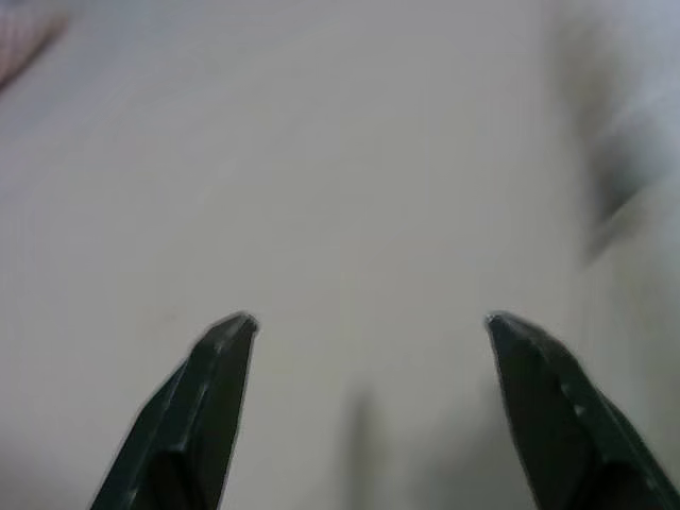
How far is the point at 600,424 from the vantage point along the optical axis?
0.226ft

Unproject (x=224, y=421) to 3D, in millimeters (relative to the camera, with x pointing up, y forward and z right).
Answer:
(-32, 84, -23)

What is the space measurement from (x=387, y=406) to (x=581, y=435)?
139 mm

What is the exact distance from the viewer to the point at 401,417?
196 mm

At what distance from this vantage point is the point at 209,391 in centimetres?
7.7

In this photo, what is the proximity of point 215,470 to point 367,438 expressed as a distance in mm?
131

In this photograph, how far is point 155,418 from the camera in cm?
7.0

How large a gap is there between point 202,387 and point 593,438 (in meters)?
0.07

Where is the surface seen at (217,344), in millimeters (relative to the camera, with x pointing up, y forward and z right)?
(-17, 85, -24)

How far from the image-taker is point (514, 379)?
0.313 ft

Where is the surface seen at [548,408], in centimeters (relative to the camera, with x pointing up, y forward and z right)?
(-2.8, 7.9, 3.8)

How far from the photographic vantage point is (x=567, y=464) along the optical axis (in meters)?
0.07

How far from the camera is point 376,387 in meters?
0.21

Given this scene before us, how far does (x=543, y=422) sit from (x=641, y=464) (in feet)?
0.06

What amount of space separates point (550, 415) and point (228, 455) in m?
0.06

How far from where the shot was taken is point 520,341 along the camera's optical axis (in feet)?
0.31

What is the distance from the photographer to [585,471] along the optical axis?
0.07 m
